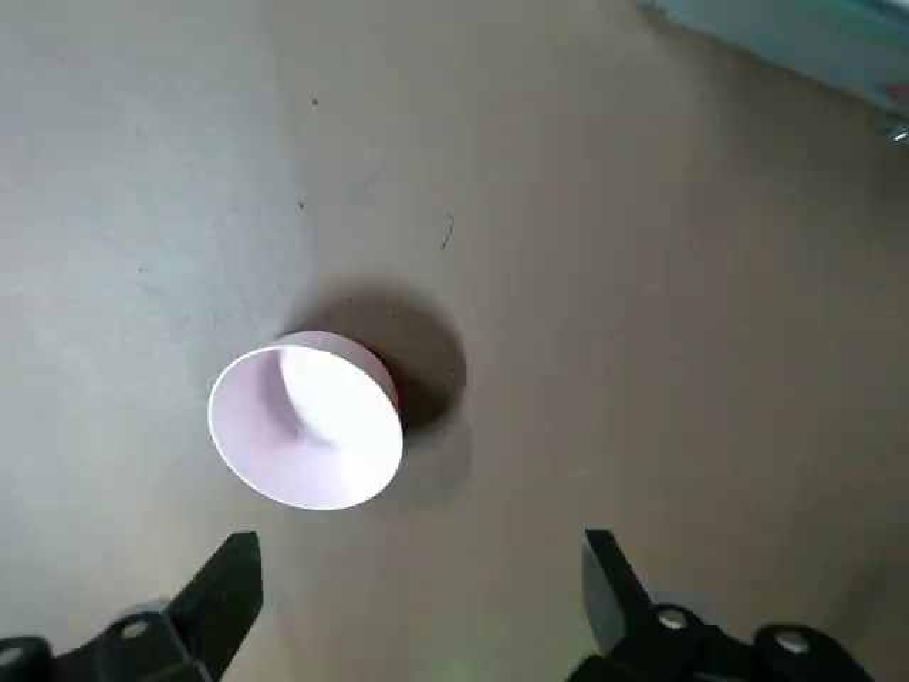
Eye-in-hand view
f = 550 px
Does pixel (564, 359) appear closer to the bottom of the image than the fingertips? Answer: No
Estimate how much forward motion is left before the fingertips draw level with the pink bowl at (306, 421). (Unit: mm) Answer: 239 millimetres
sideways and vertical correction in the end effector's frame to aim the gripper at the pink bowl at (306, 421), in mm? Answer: Left 101 millimetres, down 30 millimetres
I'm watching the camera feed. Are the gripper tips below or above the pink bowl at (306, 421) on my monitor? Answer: Below
